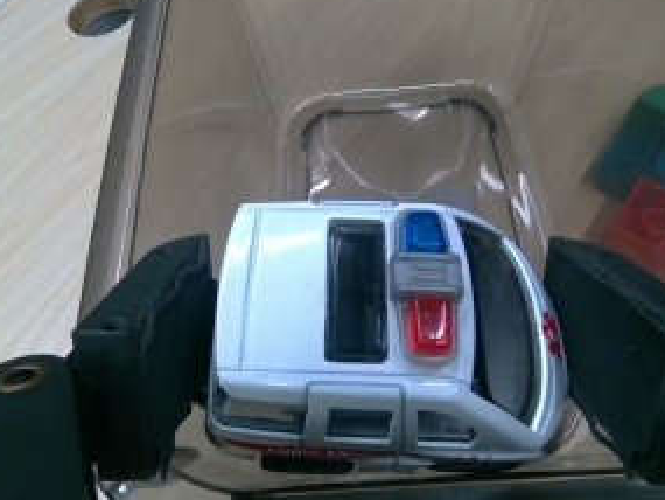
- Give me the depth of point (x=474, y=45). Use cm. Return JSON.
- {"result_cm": 30.3}
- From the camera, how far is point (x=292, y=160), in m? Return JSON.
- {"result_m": 0.278}
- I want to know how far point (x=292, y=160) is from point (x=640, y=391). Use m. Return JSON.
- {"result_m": 0.227}
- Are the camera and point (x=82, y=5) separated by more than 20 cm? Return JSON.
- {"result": true}
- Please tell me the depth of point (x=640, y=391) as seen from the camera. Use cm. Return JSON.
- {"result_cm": 7.2}
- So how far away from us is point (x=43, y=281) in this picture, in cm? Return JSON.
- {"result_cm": 25.9}
